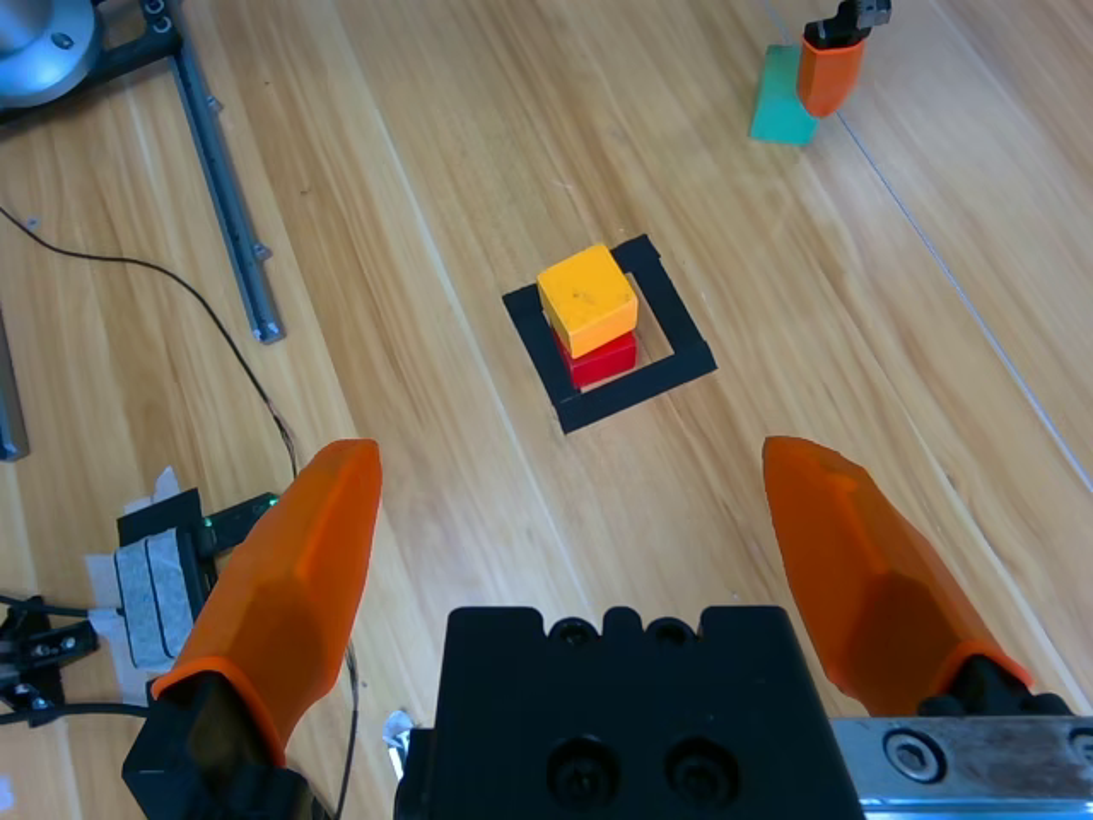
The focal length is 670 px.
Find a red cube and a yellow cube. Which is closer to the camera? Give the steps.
Red cube: at (617, 357), depth ≈ 39.0 cm
Yellow cube: at (590, 299), depth ≈ 34.2 cm
Depths: 34.2 < 39.0
Closer to the camera: yellow cube
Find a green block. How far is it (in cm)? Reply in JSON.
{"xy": [783, 120], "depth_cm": 42.6}
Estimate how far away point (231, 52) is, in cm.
51.0
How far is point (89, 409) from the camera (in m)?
0.45
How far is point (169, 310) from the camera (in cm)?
45.9
